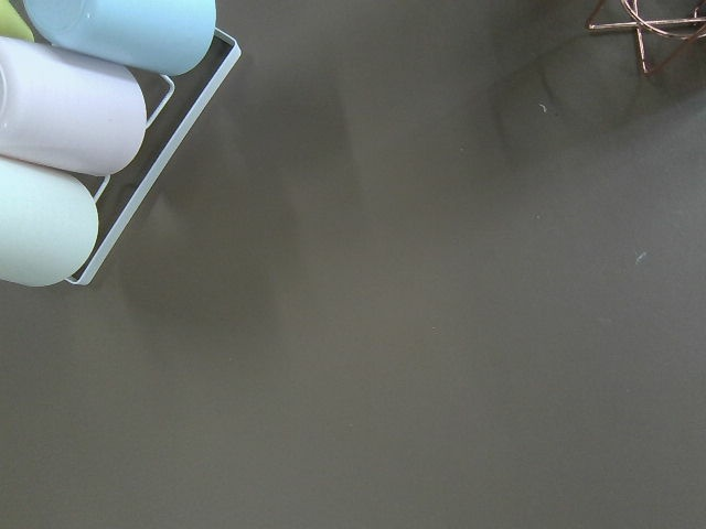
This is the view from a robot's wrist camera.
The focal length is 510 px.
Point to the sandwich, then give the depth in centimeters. not in the image
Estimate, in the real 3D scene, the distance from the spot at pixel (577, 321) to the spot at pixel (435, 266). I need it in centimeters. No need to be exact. 11
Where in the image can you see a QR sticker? not in the image
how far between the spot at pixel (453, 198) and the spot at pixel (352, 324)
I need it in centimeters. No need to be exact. 13
